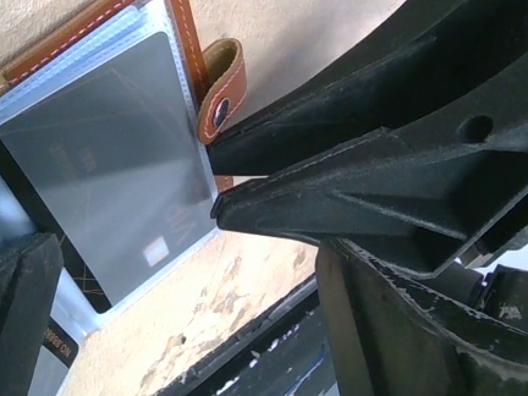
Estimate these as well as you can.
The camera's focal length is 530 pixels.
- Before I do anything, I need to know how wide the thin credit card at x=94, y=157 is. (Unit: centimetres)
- 5.8 cm
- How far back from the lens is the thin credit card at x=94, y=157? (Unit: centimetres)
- 14.8 cm
